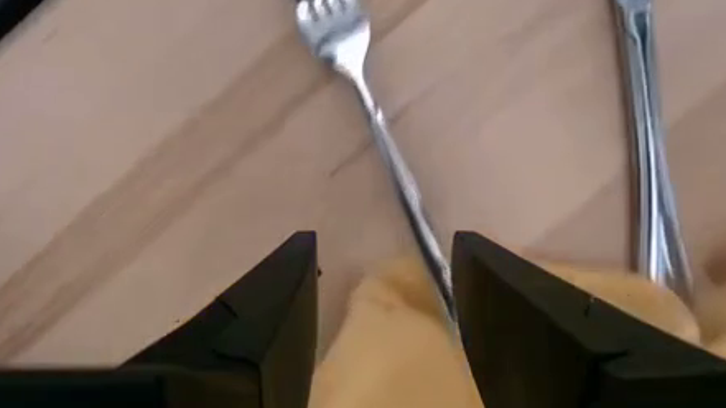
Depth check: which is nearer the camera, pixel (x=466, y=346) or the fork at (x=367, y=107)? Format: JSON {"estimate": "pixel (x=466, y=346)"}
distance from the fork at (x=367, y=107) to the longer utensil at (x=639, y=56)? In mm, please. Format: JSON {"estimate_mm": 100}
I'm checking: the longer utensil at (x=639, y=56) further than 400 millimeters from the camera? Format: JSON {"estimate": false}
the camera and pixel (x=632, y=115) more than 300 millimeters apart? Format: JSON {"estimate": false}
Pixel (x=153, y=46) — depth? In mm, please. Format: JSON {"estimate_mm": 198}
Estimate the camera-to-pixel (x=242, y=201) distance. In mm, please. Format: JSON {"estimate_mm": 202}
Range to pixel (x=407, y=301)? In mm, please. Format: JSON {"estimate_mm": 188}
